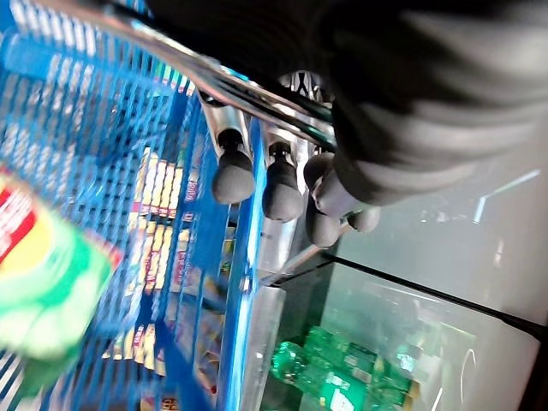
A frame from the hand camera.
From where this photo was taken, how far away is the point at column 234, row 79?
8 cm
Find which of the point at column 128, row 87 and the point at column 335, row 220 lies farther from the camera.
the point at column 128, row 87
The point at column 81, row 27 and the point at column 156, row 128: which one is nearer to the camera?
the point at column 81, row 27
Now find how far the point at column 128, row 87 is from the point at column 335, row 220.
29 cm
